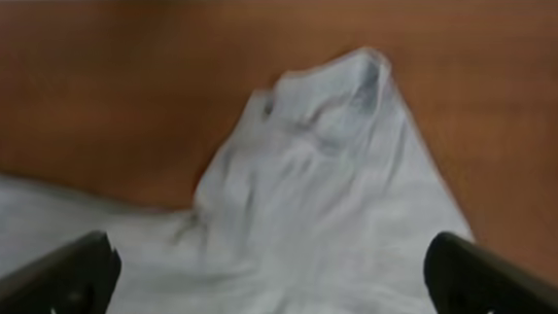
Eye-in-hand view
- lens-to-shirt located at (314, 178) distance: 267 millimeters
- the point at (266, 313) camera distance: 241 millimeters
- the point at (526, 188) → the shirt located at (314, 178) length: 155 millimeters
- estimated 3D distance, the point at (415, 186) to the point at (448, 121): 60 millimeters
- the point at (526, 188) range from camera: 247 millimeters
